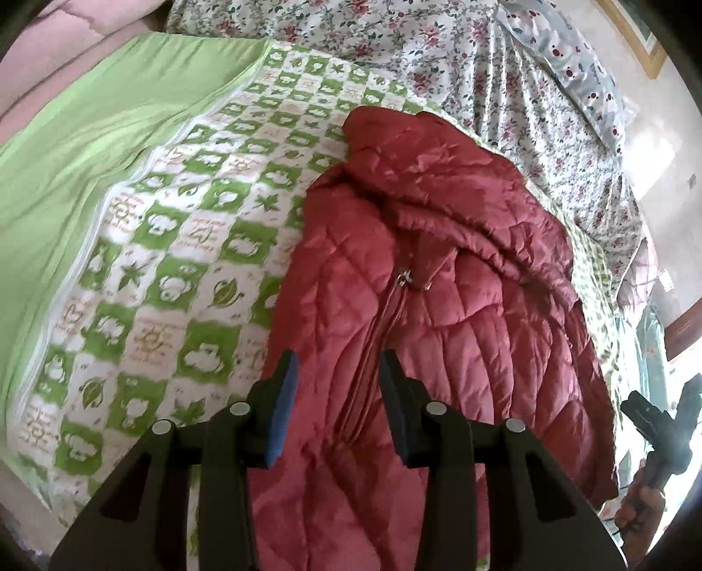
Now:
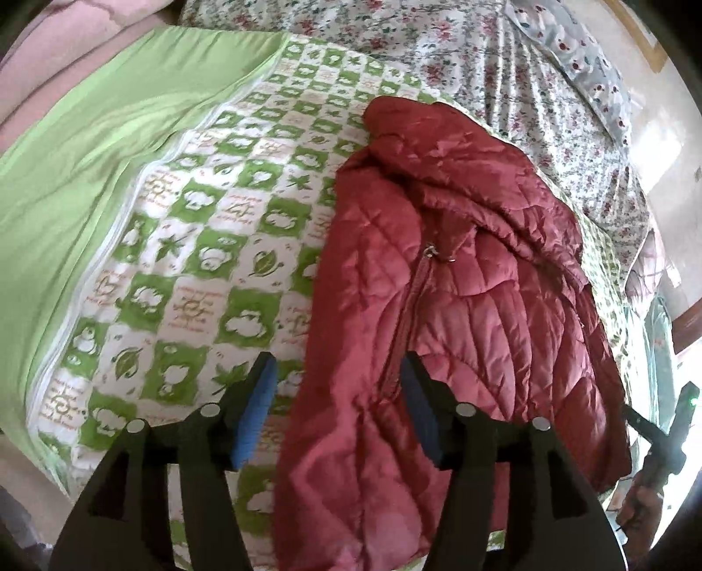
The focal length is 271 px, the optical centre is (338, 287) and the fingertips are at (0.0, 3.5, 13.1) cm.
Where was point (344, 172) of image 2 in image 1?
[316, 191]
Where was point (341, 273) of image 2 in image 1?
[300, 307]
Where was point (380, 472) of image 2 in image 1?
[332, 519]
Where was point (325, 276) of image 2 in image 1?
[285, 309]
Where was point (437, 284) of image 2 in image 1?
[408, 315]
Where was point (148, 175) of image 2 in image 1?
[112, 198]
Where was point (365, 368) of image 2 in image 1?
[318, 414]
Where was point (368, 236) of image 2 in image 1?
[332, 266]
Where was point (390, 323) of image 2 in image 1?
[351, 362]
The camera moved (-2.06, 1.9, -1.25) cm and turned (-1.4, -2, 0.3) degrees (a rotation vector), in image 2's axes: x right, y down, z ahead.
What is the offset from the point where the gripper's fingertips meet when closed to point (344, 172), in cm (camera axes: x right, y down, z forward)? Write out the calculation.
Match in image 1: (316, 191)
Lens distortion: too large to triangulate
Depth ≈ 26.0 cm
Right of the camera ≈ 0.7 cm
Down from the camera ≈ -11.7 cm
From the fingertips = (right, down, depth) - fingertips = (0.7, -11.7, 26.0) - (0.0, 3.5, 13.1) = (0.7, -15.2, 12.9) cm
Between the fingers? no
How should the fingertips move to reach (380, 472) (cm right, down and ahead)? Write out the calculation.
Match in image 1: (332, 519)
Lens distortion: too large to triangulate
Depth ≈ 11.2 cm
Right of the camera ≈ 2.1 cm
Down from the camera ≈ 9.3 cm
From the fingertips = (right, down, depth) - fingertips = (2.1, 9.3, 11.2) - (0.0, 3.5, 13.1) = (2.1, 5.8, -1.9) cm
Between the fingers? no
